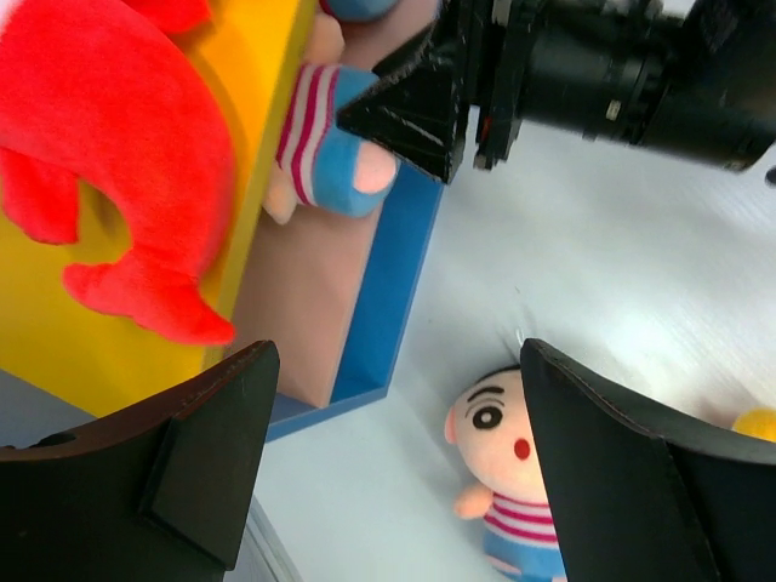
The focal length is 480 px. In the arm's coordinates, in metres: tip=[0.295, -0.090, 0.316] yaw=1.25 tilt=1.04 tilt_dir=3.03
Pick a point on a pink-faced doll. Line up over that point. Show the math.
Pink-faced doll: at (489, 424)
Going straight down, the gripper lands at: (515, 354)
Offset right in the picture ≈ -0.010 m
Offset up in the picture ≈ -0.051 m
Picture right, in the arm's axes = (cos(yaw), sin(yaw)) = (cos(1.25), sin(1.25)) = (0.315, 0.949)
Picture up, in the arm's axes = (-sin(yaw), cos(yaw)) = (-0.949, 0.315)
Move = offset right × picture right + offset up × picture up = -0.010 × (0.315, 0.949) + (-0.051) × (-0.949, 0.315) = (0.045, -0.026) m
New position = tip + move = (0.295, -0.090) + (0.045, -0.026) = (0.340, -0.116) m
Length of the move = √(0.045² + (-0.026)²) = 0.052 m
Lined up before the move (within 0.02 m)? 0.052 ≥ 0.02, so no
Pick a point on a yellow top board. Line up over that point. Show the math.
Yellow top board: at (95, 360)
Going straight down, the gripper lands at: (515, 354)
Offset right in the picture ≈ -0.164 m
Offset up in the picture ≈ -0.003 m
Picture right, in the arm's axes = (cos(yaw), sin(yaw)) = (cos(1.25), sin(1.25)) = (0.315, 0.949)
Picture up, in the arm's axes = (-sin(yaw), cos(yaw)) = (-0.949, 0.315)
Move = offset right × picture right + offset up × picture up = -0.164 × (0.315, 0.949) + (-0.003) × (-0.949, 0.315) = (-0.049, -0.157) m
New position = tip + move = (0.295, -0.090) + (-0.049, -0.157) = (0.246, -0.247) m
Length of the move = √((-0.049)² + (-0.157)²) = 0.164 m
Lined up before the move (within 0.02 m)? 0.164 ≥ 0.02, so no
